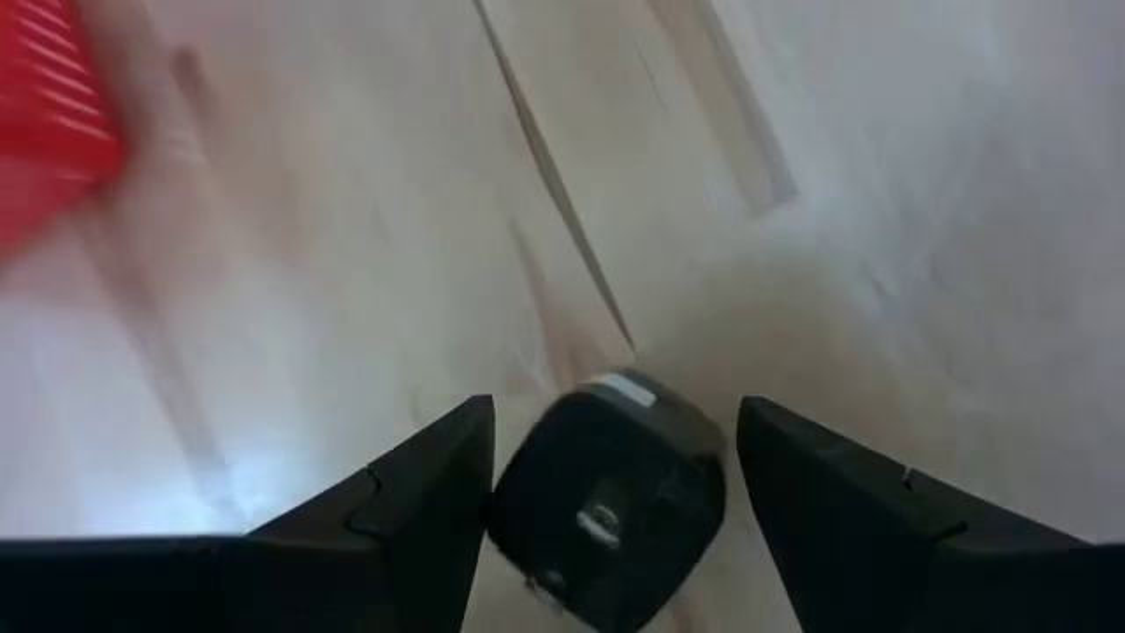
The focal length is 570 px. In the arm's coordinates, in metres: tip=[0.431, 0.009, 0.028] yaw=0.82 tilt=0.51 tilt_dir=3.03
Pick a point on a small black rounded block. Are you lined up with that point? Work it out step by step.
Small black rounded block: pixel (607, 502)
Spot straight below the gripper: (620, 421)
Gap right in the picture ≈ 0.004 m
Gap up in the picture ≈ -0.010 m
Picture right, in the arm's axes = (cos(yaw), sin(yaw)) = (cos(0.82), sin(0.82)) = (0.682, 0.731)
Picture up, in the arm's axes = (-sin(yaw), cos(yaw)) = (-0.731, 0.682)
Move = gap right · picture right + gap up · picture up = 0.004 · (0.682, 0.731) + (-0.010) · (-0.731, 0.682) = (0.010, -0.004) m
Goal = tip + move = (0.431, 0.009) + (0.010, -0.004) = (0.441, 0.005) m
Distance to move = √(0.010² + (-0.004)²) = 0.011 m
Lined up (within 0.02 m)? 0.011 < 0.02, so yes
